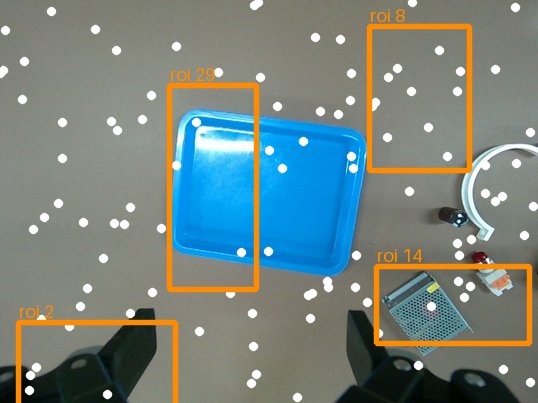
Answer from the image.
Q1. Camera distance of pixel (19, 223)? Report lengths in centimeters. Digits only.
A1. 64.2

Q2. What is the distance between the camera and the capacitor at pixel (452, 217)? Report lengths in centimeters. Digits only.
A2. 55.1

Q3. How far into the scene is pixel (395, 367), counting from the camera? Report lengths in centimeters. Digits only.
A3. 10.3

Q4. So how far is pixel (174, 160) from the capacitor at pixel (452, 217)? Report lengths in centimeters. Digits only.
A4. 49.2

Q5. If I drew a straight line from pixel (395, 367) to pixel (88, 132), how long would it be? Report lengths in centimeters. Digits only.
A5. 66.6

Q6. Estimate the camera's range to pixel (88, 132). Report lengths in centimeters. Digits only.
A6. 61.1

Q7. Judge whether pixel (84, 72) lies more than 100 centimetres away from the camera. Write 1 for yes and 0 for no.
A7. 0

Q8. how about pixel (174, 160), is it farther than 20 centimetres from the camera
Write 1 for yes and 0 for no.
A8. 1

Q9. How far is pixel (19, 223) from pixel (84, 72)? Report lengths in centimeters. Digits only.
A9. 32.5

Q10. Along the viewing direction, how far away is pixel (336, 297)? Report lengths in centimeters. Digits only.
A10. 62.7

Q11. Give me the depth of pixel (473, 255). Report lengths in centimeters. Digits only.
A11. 59.8

